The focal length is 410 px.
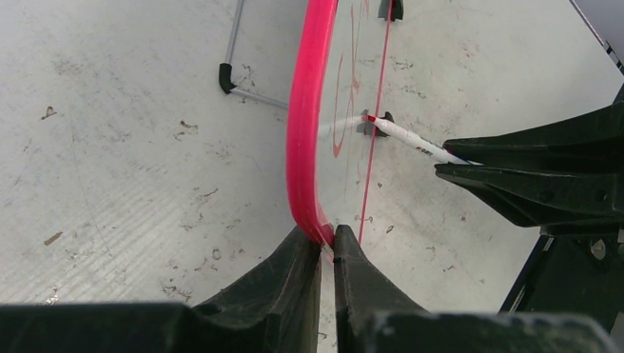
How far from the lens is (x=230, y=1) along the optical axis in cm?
38.3

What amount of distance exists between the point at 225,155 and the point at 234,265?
0.091m

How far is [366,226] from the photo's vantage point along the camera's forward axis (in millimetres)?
389

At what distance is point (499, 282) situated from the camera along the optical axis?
439mm

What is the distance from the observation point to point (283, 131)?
0.376 metres

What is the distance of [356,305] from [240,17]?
358mm

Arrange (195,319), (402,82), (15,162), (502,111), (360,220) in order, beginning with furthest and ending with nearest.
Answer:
(502,111), (402,82), (360,220), (15,162), (195,319)

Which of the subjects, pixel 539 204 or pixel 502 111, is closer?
pixel 539 204

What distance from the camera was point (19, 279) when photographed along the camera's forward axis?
28.0 centimetres

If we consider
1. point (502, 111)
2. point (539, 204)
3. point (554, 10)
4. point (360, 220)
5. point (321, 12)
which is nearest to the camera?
point (321, 12)

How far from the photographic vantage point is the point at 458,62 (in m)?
0.488

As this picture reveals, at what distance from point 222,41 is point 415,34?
225 mm

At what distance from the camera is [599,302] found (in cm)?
48.7

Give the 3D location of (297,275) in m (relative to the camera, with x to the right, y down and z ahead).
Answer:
(-0.003, 0.023, 0.096)

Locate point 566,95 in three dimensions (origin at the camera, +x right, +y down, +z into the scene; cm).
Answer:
(36.0, -11.5, 55.8)

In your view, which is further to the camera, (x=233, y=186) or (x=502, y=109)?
(x=502, y=109)

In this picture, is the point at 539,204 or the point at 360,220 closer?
the point at 539,204

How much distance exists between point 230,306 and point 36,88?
308 millimetres

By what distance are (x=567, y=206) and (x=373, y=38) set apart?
280 mm

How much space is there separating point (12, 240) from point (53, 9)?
0.174 metres

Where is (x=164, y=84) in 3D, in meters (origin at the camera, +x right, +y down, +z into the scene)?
(-0.119, -0.075, 0.343)

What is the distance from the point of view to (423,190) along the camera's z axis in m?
0.424

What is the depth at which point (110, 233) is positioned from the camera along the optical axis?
0.305m
